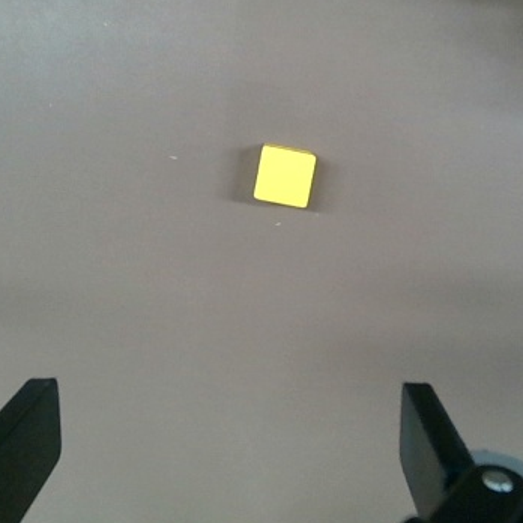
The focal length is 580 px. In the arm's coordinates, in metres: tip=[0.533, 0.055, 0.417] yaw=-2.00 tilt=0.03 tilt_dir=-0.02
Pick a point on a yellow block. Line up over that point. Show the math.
Yellow block: at (286, 172)
Spot straight below the gripper: (264, 207)
Gap right in the image ≈ 0.022 m
Gap up in the image ≈ 0.039 m
Image right, in the arm's axes = (cos(yaw), sin(yaw)) = (cos(-2.00), sin(-2.00)) = (-0.416, -0.909)
Image up, in the arm's axes = (-sin(yaw), cos(yaw)) = (0.909, -0.416)
Move = gap right × image right + gap up × image up = 0.022 × (-0.416, -0.909) + 0.039 × (0.909, -0.416) = (0.026, -0.036) m
Goal = tip + move = (0.533, 0.055) + (0.026, -0.036) = (0.559, 0.019) m
Length of the move = √(0.026² + (-0.036)²) = 0.044 m
Lined up before the move (within 0.02 m)? 0.044 ≥ 0.02, so no
